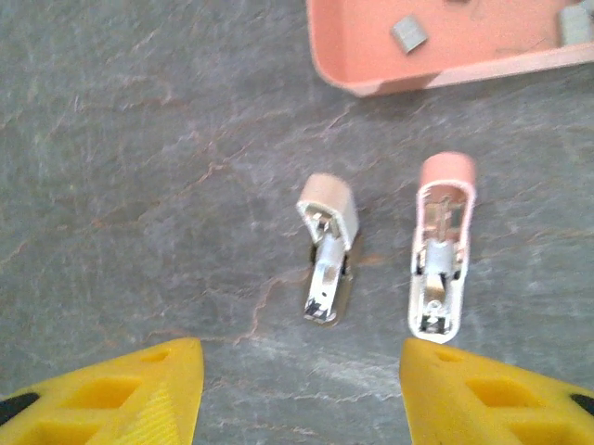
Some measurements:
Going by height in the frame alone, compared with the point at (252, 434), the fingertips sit higher.
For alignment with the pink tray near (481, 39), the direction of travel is right.
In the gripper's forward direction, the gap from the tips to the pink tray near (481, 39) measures 15.1 centimetres.
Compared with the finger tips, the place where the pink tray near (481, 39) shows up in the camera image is higher.
